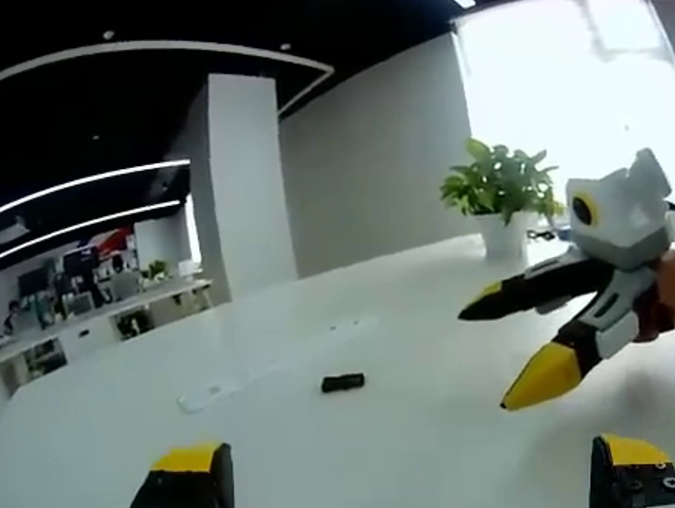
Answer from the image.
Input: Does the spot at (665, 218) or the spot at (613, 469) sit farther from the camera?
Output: The spot at (665, 218)
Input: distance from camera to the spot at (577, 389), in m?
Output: About 0.2 metres
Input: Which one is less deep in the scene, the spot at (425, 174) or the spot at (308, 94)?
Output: The spot at (425, 174)
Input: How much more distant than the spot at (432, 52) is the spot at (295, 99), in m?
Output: About 1.1 metres
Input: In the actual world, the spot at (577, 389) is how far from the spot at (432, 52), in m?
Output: About 2.9 metres
